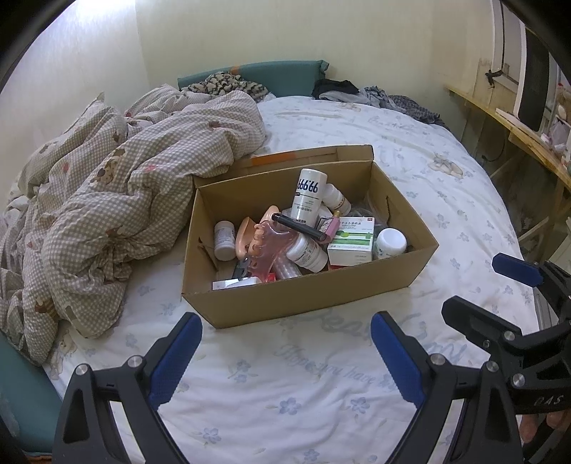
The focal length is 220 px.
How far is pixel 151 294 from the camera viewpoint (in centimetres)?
30.4

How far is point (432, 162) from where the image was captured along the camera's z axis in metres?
0.474

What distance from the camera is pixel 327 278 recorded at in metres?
0.210

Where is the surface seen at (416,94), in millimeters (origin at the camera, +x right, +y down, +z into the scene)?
(659, -795, 762)

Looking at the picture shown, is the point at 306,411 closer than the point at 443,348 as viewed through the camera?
Yes

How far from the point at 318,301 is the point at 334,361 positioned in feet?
0.251

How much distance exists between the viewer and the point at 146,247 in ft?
1.001

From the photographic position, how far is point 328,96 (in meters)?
0.823

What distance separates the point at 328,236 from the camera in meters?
0.278

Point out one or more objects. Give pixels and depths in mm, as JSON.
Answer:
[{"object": "bed sheet", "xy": [321, 393], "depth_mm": 210}, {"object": "tall white bottle", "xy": [309, 195], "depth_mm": 292}, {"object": "cardboard box", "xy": [307, 296], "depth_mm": 235}]

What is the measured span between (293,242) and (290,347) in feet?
0.433

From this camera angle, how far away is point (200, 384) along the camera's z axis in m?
0.216

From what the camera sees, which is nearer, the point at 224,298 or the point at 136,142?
the point at 224,298

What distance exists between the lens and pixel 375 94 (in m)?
0.800

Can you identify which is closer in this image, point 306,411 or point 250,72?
point 306,411

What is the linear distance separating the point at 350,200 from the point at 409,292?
0.184 m

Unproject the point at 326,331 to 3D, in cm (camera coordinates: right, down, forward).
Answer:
(4.9, 9.9, 25.8)

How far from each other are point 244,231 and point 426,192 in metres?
0.388
